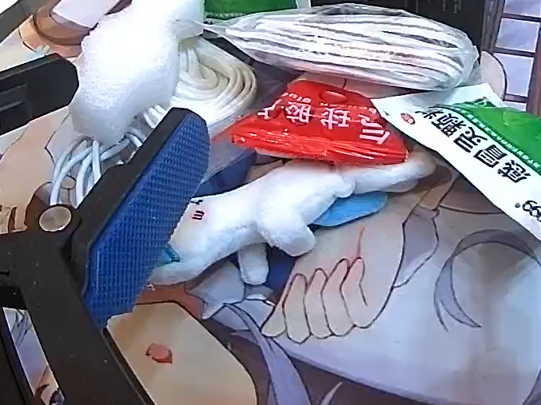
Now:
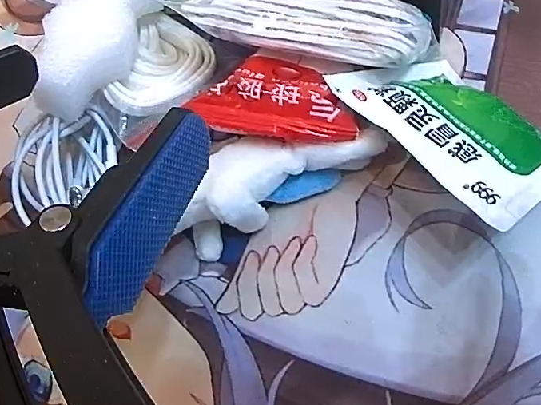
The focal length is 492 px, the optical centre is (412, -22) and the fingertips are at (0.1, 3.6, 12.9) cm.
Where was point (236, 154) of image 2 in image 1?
[284, 178]
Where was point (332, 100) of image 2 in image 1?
[382, 123]
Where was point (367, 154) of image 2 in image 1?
[414, 176]
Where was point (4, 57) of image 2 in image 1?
[45, 64]
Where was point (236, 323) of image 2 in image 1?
[283, 346]
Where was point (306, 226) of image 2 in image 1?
[354, 249]
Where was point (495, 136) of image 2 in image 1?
out of view
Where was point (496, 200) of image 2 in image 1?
out of view
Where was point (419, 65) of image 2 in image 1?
[462, 88]
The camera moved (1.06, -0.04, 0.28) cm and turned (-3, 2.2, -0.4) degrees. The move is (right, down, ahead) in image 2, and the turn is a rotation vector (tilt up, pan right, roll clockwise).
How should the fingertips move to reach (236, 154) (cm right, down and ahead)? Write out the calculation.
Same point in image 1: (284, 178)
Lens distortion: too large to triangulate
Depth by eye ≈ 15.8 cm
Right of the camera ≈ -6.2 cm
Down from the camera ≈ 6.2 cm
Offset = (right, down, depth) − fingertips = (-6.2, 6.2, 15.8) − (0.1, 3.6, 12.9) = (-6.3, 2.6, 2.9) cm
Between the fingers? no
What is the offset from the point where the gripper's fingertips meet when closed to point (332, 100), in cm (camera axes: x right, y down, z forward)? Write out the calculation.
Same point in image 1: (382, 123)
Lens distortion: small
Without the rotation = (382, 123) rotated by (3, -2.2, 0.4) degrees = (363, 96)
Parallax in x = 363 − 332 = 31 px
Pixels from centre = 363 − 412 = -49 px
Depth = (focal length × move right − pixels from centre × move ahead) ÷ parallax = (492 × 1.06 − (-49) × 0.28) ÷ 31 = (521.52 − (-13.72)) ÷ 31 = 535.24 ÷ 31 = 17.3 cm
Right of the camera = (x − centre x) × depth ÷ focal length = (332 − 412) × 17.3 ÷ 492 = -2.8 cm
Down from the camera = (y − centre y) × depth ÷ focal length = (100 − (-22)) × 17.3 ÷ 492 = 4.3 cm
Offset = (right, down, depth) − fingertips = (-2.8, 4.3, 17.3) − (0.1, 3.6, 12.9) = (-2.9, 0.7, 4.4) cm
Between the fingers? no
